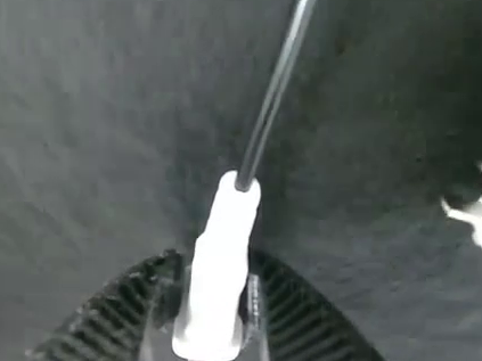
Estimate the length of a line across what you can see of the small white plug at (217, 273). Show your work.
Real span ~ 1.4 cm
Opposite edges: (190, 270), (246, 278)
Span in pixels = sqrt((246 - 190)**2 + (278 - 270)**2) = 57 px
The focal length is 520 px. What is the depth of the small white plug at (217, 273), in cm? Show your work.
Depth = focal length * real span / span in pixels = 520 * 1.4 / 57 = 12.8 cm
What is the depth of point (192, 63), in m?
0.109
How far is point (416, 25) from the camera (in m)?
0.105
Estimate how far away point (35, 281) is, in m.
0.147
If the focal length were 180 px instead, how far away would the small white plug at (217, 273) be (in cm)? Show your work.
Depth = focal length * real span / span in pixels = 180 * 1.4 / 57 = 4.4 cm
